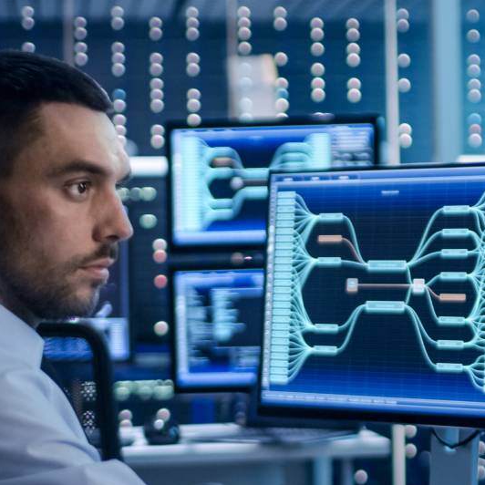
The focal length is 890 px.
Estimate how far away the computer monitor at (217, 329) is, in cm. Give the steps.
Edge pixels: (217, 268), (217, 392)
Physical size ≈ 28.6 cm
Size in pixels = 392 - 268 = 124 px
Depth = focal length · physical size / size in pixels = 890 · 28.6 / 124 = 205.3 cm
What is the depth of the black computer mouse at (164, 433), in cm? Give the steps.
Edge pixels: (144, 432), (179, 432)
Physical size ≈ 8.4 cm
Size in pixels = 179 - 144 = 35 px
Depth = focal length · physical size / size in pixels = 890 · 8.4 / 35 = 213.6 cm
